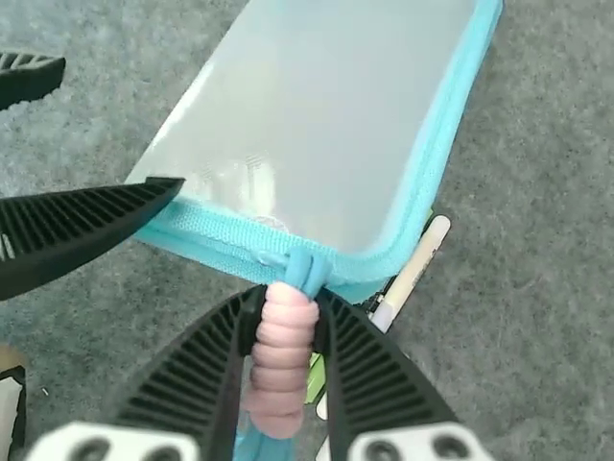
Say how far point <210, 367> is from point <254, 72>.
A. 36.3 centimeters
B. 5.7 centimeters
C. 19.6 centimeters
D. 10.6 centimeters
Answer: C. 19.6 centimeters
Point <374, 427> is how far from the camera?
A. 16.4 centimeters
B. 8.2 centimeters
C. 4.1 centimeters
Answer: B. 8.2 centimeters
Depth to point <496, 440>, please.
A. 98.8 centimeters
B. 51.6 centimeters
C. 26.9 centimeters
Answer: C. 26.9 centimeters
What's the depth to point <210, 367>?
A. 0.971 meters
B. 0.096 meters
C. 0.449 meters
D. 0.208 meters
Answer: B. 0.096 meters
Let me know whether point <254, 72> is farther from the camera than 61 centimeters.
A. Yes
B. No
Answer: B. No
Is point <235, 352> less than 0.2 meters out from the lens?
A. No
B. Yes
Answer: B. Yes
